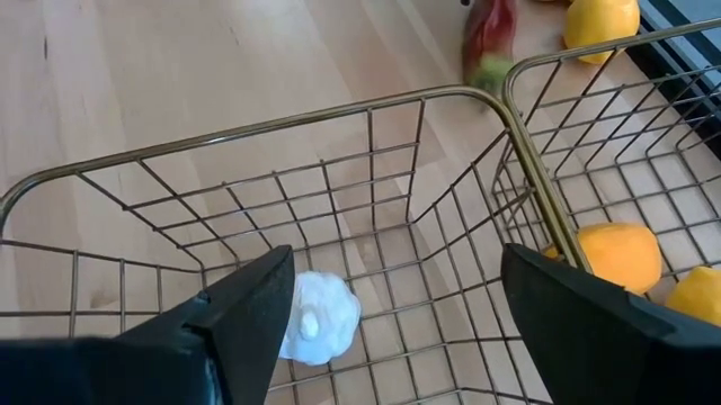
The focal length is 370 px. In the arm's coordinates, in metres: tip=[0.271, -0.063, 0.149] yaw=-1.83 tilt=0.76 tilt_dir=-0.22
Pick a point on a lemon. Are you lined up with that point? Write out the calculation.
Lemon: at (694, 298)
Spot straight below the gripper: (382, 316)
Error right in the image: about 0.192 m
Error up in the image: about 0.007 m
Image right, in the arm's axes = (cos(yaw), sin(yaw)) = (cos(-1.83), sin(-1.83)) = (-0.256, -0.967)
Image up, in the arm's axes = (-sin(yaw), cos(yaw)) = (0.967, -0.256)
Move = error right * image right + error up * image up = 0.192 * (-0.256, -0.967) + 0.007 * (0.967, -0.256) = (-0.042, -0.187) m
Target = tip + move = (0.271, -0.063) + (-0.042, -0.187) = (0.229, -0.250) m
Distance to move = sqrt((-0.042)^2 + (-0.187)^2) = 0.192 m
Lined up (within 0.02 m)? 0.192 >= 0.02, so no
